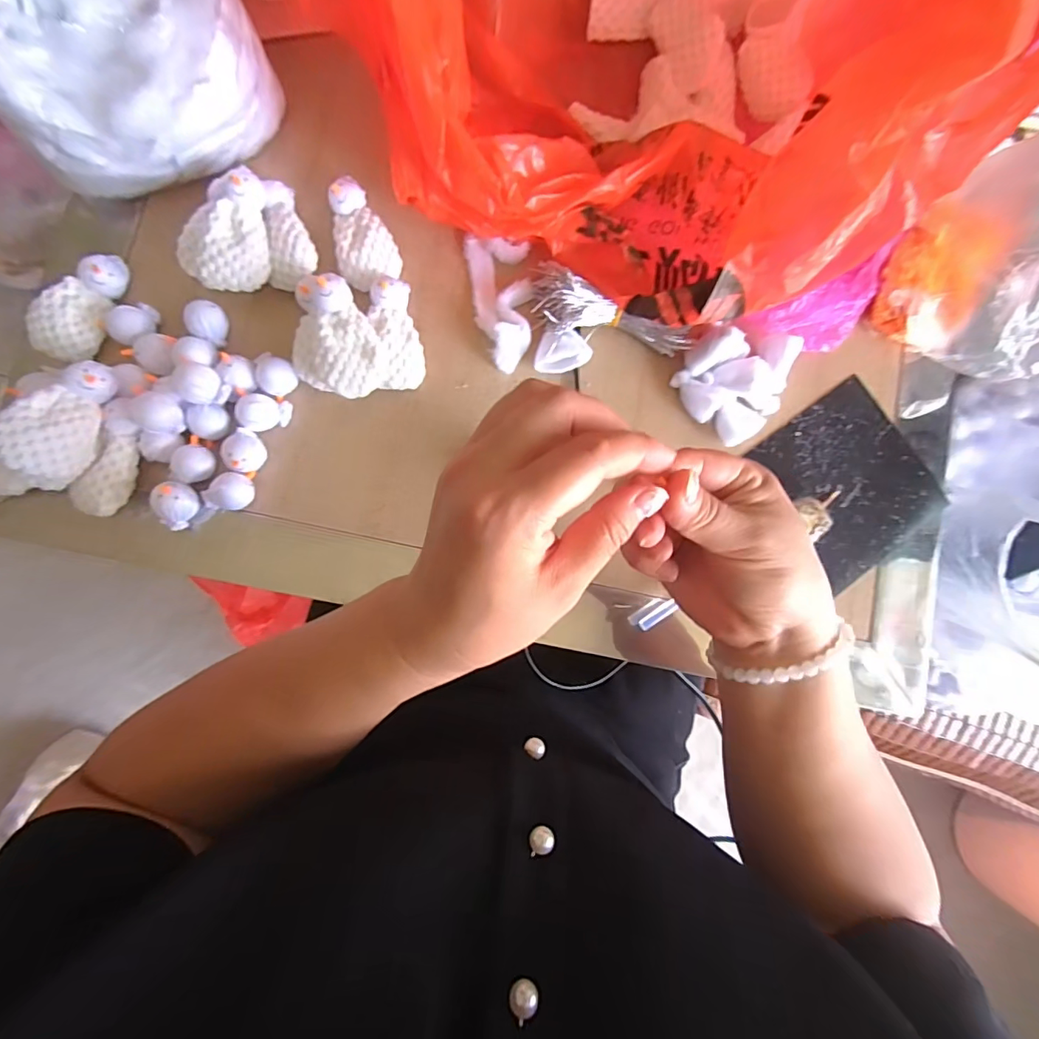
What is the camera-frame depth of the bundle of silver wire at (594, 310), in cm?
35.7
